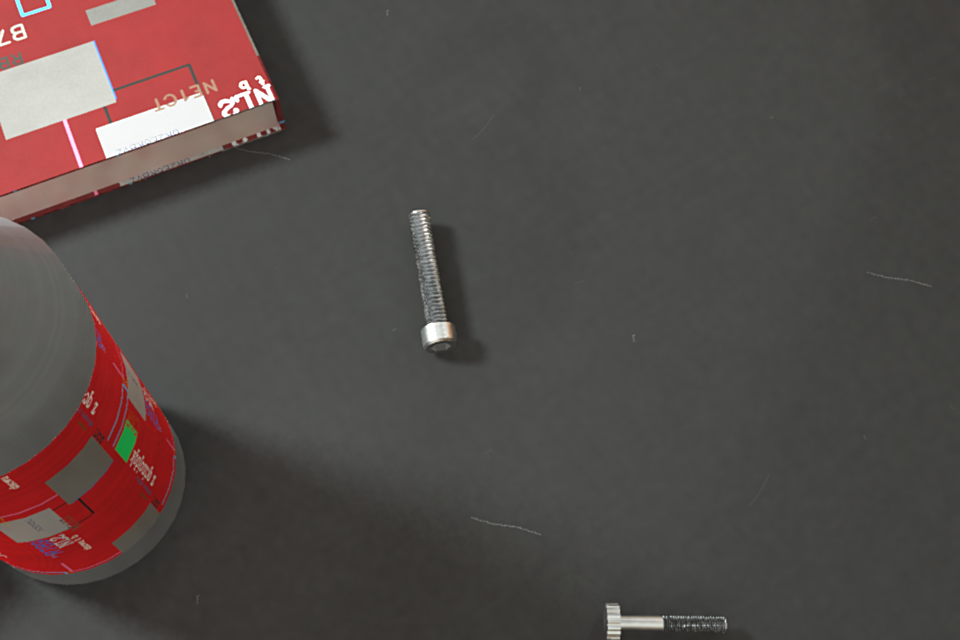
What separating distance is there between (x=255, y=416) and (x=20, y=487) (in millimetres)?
117

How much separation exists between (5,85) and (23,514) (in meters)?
0.199

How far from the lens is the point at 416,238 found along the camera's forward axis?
423 mm

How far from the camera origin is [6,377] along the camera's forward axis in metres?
0.263

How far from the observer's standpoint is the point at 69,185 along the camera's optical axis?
1.406 ft

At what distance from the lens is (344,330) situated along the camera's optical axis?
41.6cm

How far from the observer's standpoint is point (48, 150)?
1.385 feet

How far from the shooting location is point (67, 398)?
0.924 feet

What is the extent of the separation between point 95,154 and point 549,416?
0.192 m

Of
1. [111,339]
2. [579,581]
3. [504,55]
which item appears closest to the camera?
[111,339]

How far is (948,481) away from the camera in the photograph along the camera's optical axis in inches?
15.54

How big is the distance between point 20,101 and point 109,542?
18.0 centimetres

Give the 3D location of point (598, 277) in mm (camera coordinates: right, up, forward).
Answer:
(44, 16, 426)

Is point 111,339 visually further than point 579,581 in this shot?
No

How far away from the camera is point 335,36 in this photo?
0.472 metres

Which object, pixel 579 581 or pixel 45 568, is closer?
pixel 45 568

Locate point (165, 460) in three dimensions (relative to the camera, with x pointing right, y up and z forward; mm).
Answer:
(-100, -45, 364)

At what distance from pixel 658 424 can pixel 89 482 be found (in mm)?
191

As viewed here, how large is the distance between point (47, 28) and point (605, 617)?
1.001ft

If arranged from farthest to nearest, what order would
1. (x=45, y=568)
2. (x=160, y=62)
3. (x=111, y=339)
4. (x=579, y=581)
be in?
1. (x=160, y=62)
2. (x=579, y=581)
3. (x=45, y=568)
4. (x=111, y=339)

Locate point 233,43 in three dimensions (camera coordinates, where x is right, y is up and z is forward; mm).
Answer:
(-95, 107, 444)

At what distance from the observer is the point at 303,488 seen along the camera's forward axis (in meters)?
0.390
